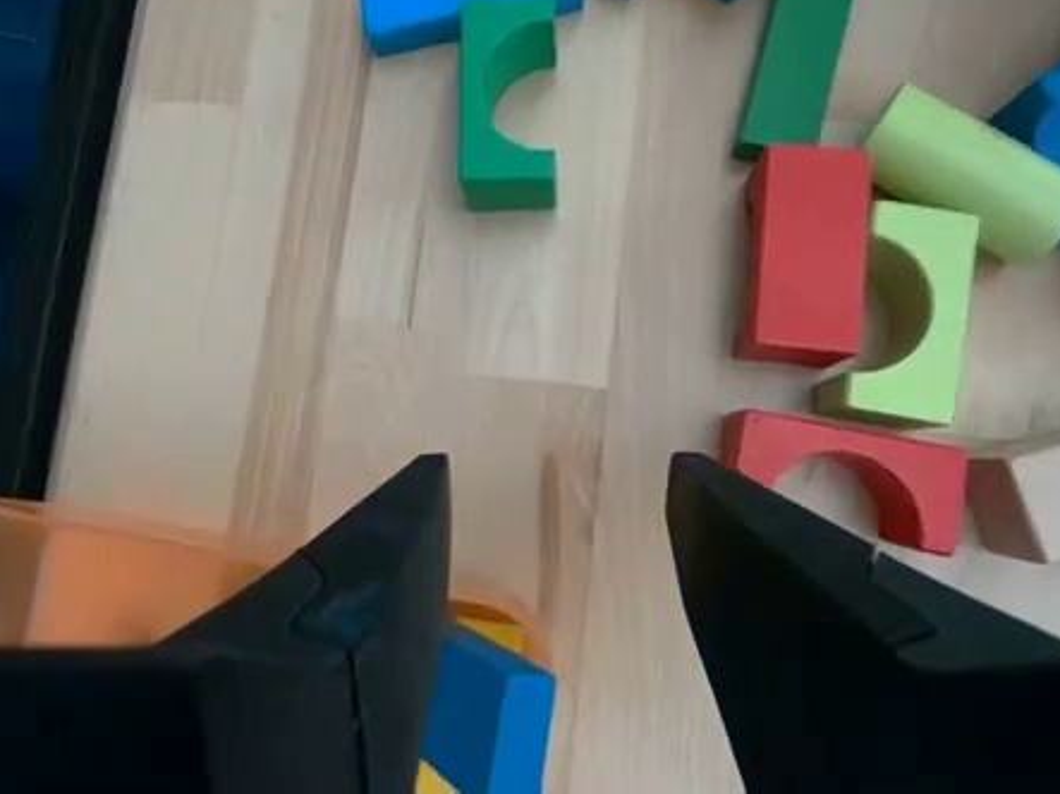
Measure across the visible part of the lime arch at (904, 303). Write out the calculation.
Real size ≈ 6.3 cm
Edges: (882, 425), (922, 206)
Apparent size = √((922 − 882)² + (425 − 206)²) = 223 px
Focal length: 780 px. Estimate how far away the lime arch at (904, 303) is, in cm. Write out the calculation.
Depth = focal length × real size / apparent size = 780 × 6.3 / 223 = 22.0 cm
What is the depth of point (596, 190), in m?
0.259
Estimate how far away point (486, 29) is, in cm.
24.2
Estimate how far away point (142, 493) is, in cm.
26.1
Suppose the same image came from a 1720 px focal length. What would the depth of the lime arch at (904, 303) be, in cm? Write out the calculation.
Depth = focal length × real size / apparent size = 1720 × 6.3 / 223 = 48.6 cm
